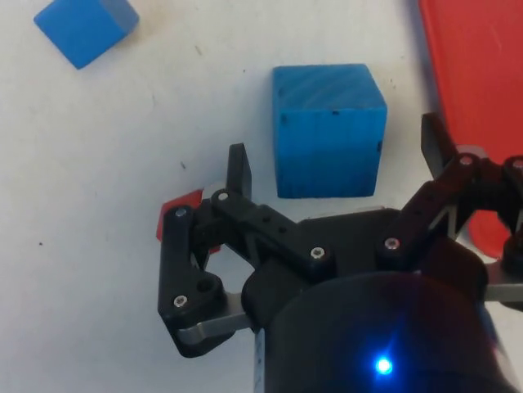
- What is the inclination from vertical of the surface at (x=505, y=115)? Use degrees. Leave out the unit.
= 90
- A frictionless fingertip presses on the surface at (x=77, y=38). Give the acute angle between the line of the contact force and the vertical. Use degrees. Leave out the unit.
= 1
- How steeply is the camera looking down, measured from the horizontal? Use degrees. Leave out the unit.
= 53
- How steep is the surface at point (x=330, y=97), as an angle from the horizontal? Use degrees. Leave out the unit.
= 89
